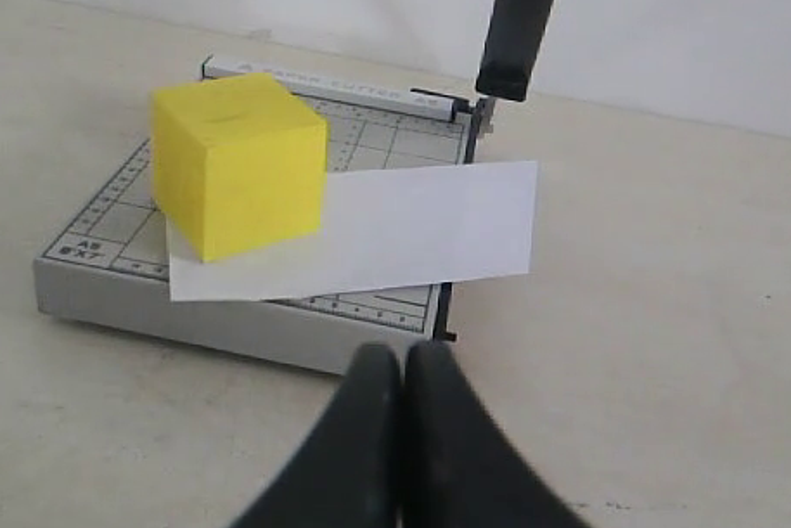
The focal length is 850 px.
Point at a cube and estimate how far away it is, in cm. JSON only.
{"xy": [234, 142], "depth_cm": 36.1}
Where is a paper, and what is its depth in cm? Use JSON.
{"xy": [447, 224], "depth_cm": 43.1}
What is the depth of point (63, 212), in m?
0.469
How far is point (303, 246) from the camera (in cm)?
40.4
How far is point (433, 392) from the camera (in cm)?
10.0
